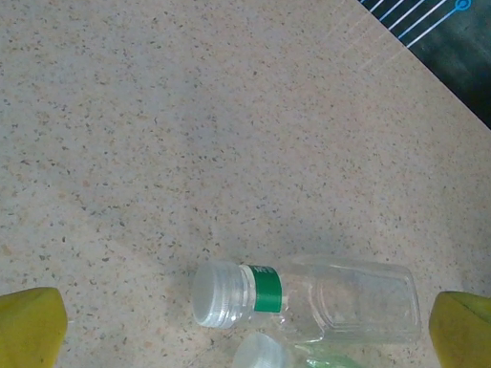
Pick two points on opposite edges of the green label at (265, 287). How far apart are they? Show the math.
Real span: about 2.8 cm
Opposite edges: (263, 267), (269, 311)
Span in the image = sqrt((269 - 263)^2 + (311 - 267)^2) = 44 px
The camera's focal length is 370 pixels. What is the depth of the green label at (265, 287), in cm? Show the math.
Distance from the camera = focal length * real span / span in the image = 370 * 2.8 / 44 = 23.5 cm
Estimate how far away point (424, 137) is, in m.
0.46
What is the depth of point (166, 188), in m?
0.28
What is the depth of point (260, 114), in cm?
34.7
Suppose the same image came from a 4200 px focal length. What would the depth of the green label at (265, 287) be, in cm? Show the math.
Distance from the camera = focal length * real span / span in the image = 4200 * 2.8 / 44 = 267.3 cm
